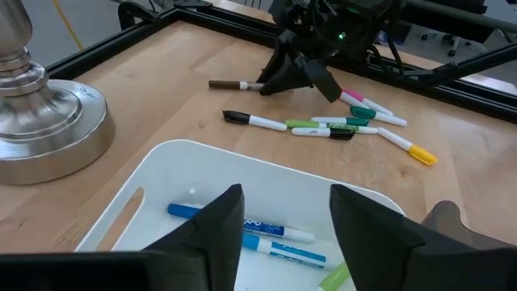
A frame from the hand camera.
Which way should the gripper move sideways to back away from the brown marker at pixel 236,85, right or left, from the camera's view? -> right
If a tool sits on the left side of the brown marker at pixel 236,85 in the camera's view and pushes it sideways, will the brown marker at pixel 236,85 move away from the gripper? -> no
